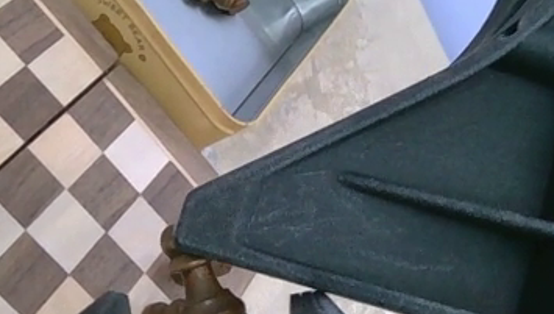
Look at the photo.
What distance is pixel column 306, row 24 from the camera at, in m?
about 0.52 m

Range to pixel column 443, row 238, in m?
about 0.14 m

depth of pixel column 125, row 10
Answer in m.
about 0.36 m

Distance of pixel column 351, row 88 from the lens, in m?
about 0.56 m

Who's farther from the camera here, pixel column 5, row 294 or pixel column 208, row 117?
pixel column 208, row 117

